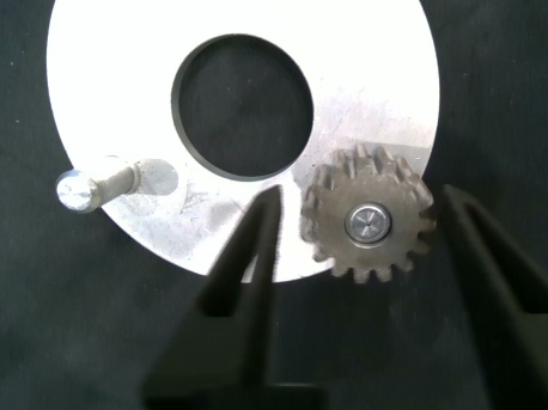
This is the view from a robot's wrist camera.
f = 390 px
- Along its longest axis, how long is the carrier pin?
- 29 mm
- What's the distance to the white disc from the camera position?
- 133 mm
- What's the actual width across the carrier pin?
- 14 mm
